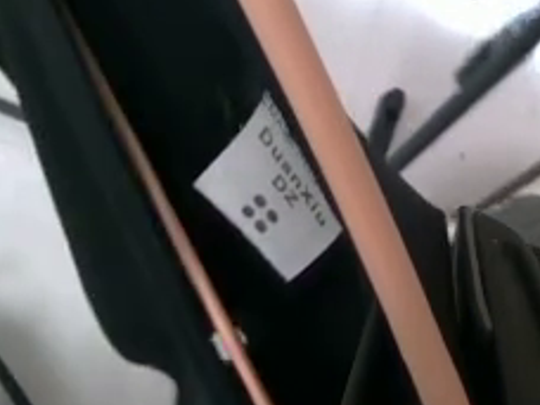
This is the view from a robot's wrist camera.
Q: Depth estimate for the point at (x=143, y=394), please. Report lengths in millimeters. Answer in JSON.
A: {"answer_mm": 1035}
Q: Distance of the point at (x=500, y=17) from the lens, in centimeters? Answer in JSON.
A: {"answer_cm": 125.0}
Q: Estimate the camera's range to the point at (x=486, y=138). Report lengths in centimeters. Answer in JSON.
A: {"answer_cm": 121.0}
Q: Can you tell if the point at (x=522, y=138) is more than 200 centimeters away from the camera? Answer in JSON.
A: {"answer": false}
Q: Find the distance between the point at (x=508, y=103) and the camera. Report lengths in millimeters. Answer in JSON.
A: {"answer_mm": 1232}
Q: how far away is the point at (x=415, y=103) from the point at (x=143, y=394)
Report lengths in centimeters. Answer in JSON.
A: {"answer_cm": 59.5}
